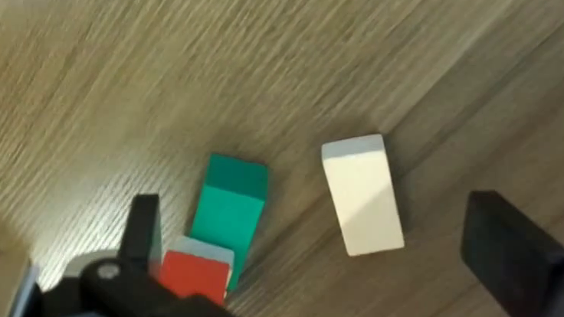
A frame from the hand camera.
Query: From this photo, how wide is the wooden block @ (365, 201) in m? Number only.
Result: 0.029
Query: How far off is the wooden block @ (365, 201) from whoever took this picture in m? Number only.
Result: 0.272
